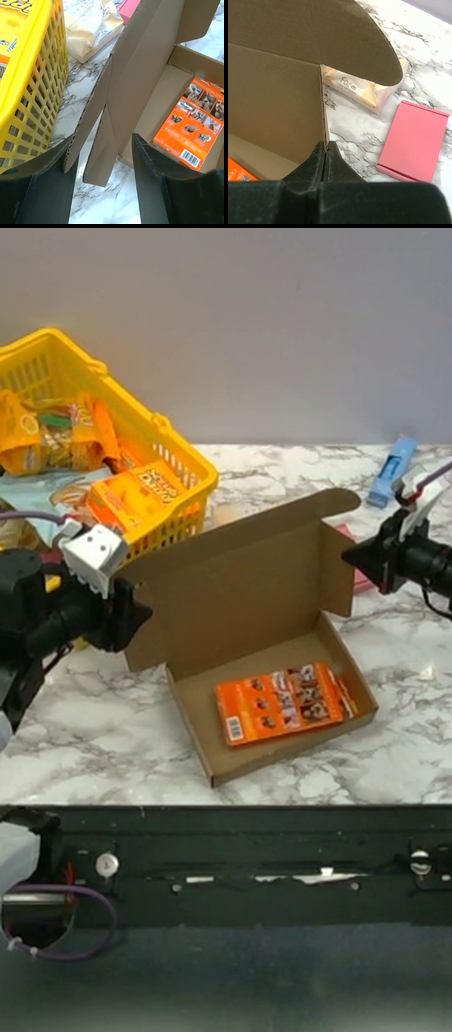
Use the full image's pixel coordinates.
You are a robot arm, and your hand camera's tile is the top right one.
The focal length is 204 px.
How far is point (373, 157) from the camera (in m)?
0.34
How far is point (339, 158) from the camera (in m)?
0.11
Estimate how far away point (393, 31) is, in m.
0.46
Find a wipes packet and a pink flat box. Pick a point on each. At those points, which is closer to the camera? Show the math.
Wipes packet: at (355, 87), depth ≈ 35.4 cm
Pink flat box: at (414, 141), depth ≈ 32.0 cm
Compare the depths: 32.0 < 35.4
Closer: pink flat box
